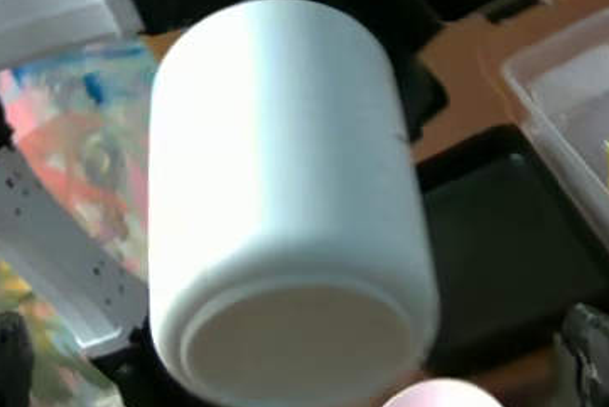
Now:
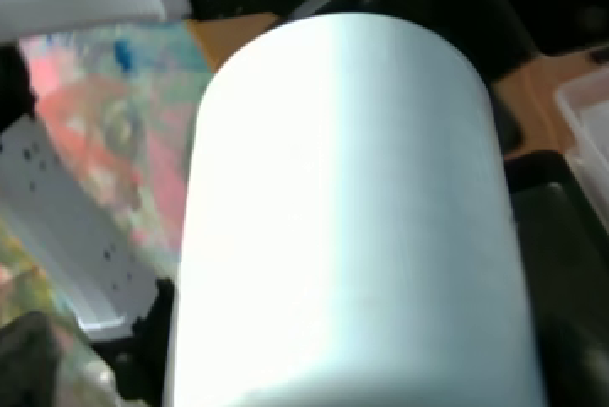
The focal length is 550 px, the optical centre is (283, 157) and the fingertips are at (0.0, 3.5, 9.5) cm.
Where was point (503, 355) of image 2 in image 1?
[395, 225]
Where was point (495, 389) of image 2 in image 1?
[389, 245]
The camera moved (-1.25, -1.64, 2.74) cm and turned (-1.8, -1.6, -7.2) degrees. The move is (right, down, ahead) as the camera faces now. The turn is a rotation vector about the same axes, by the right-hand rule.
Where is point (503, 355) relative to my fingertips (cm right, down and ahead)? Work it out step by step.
Match in image 1: (395, 225)
Lens distortion: small
With the camera's turn undone = (395, 225) rotated by (1.8, 1.6, 7.2) degrees = (402, 222)
Parallax in y = 222 − 355 = -133 px
Pixels from centre = 222 − 157 = 65 px
Depth = (focal length × move down − pixels from centre × move ahead) ÷ parallax = (550 × (-1.64) − 65 × 2.74) ÷ (-133) = (-902 − 178.1) ÷ (-133) = -1080.1 ÷ (-133) = 8.1 cm
Right of the camera = (x − centre x) × depth ÷ focal length = (503 − 283) × 8.1 ÷ 550 = 3.2 cm
Down from the camera = (y − centre y) × depth ÷ focal length = (355 − 157) × 8.1 ÷ 550 = 2.9 cm
Offset = (right, down, depth) − fingertips = (3.2, 2.9, 8.1) − (0.0, 3.5, 9.5) = (3.2, -0.6, -1.4) cm
Would the fingertips close on that exact spot? maybe
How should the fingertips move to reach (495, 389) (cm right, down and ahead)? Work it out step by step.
Match in image 1: (389, 245)
Lens distortion: small
With the camera's turn undone = (389, 245) rotated by (1.8, 1.6, 7.2) degrees = (394, 241)
Parallax in y = 241 − 389 = -148 px
Pixels from centre = 241 − 157 = 84 px
Depth = (focal length × move down − pixels from centre × move ahead) ÷ parallax = (550 × (-1.64) − 84 × 2.74) ÷ (-148) = (-902 − 230.16) ÷ (-148) = -1132.16 ÷ (-148) = 7.6 cm
Right of the camera = (x − centre x) × depth ÷ focal length = (495 − 283) × 7.6 ÷ 550 = 2.9 cm
Down from the camera = (y − centre y) × depth ÷ focal length = (389 − 157) × 7.6 ÷ 550 = 3.2 cm
Offset = (right, down, depth) − fingertips = (2.9, 3.2, 7.6) − (0.0, 3.5, 9.5) = (2.9, -0.3, -1.9) cm
Would the fingertips close on that exact spot? maybe
